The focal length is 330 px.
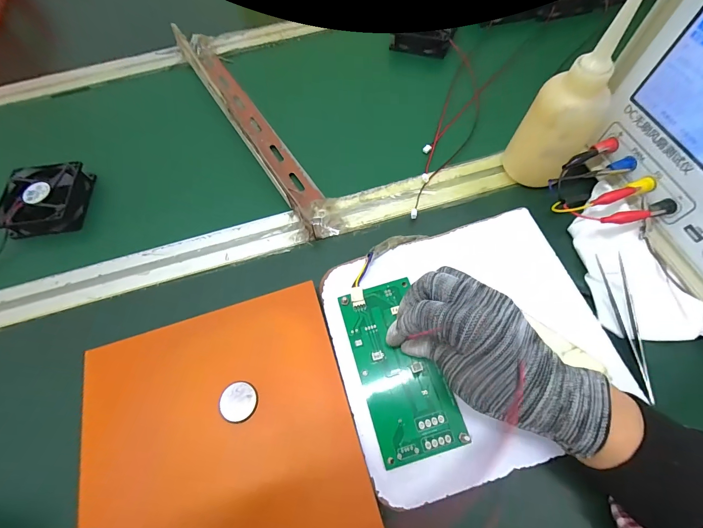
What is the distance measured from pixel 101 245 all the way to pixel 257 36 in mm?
399

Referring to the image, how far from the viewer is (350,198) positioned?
0.357 m

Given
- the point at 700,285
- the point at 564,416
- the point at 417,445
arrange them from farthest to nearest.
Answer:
the point at 700,285 > the point at 417,445 > the point at 564,416

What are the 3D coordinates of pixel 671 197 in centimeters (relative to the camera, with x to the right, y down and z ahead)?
(26.8, -5.6, 27.7)

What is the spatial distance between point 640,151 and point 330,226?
28.6 cm

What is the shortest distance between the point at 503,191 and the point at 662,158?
124 mm

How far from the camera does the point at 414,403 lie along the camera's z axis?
25.2 cm

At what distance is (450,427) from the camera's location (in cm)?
24.4

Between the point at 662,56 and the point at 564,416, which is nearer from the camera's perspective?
the point at 564,416

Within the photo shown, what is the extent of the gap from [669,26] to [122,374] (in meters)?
0.490

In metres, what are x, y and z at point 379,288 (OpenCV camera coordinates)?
(0.025, 0.022, 0.293)

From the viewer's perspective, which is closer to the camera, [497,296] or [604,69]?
[497,296]

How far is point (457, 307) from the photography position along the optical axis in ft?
0.703

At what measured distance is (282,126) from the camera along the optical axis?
1.626ft

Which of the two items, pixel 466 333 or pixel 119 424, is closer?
pixel 466 333

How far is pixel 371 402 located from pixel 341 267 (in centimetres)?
11.8

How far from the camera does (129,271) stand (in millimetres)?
337

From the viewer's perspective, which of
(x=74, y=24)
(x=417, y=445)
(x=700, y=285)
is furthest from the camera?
(x=74, y=24)

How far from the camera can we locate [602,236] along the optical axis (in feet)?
0.985

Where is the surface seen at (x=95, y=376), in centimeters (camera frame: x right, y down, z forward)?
(-20.5, 9.0, 26.4)

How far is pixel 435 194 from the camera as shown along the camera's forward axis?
0.354 m

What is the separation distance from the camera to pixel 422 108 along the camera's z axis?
1.794 feet

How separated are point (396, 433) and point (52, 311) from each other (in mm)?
346
